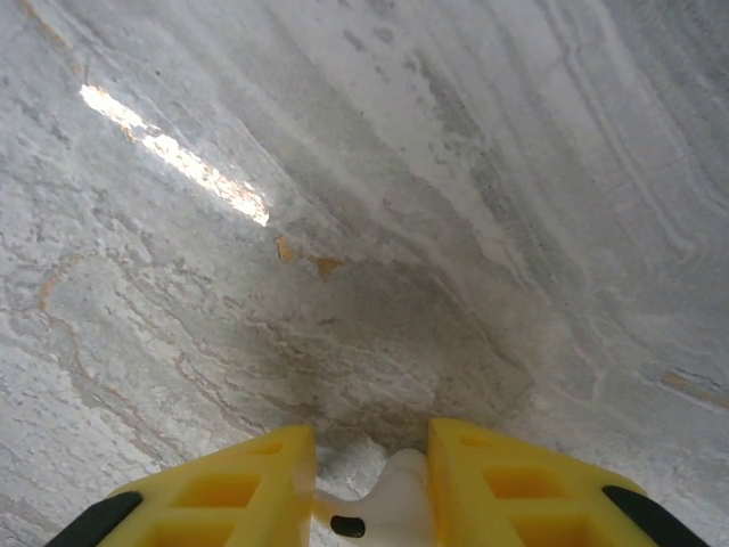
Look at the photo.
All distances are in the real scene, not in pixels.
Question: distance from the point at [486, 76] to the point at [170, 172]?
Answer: 5.1 centimetres

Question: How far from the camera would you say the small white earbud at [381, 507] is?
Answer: 8.1 centimetres

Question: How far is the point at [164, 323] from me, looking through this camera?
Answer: 8.6 centimetres

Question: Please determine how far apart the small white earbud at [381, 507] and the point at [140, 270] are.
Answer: 6.2 centimetres

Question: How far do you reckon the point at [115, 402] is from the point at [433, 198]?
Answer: 8.3 centimetres

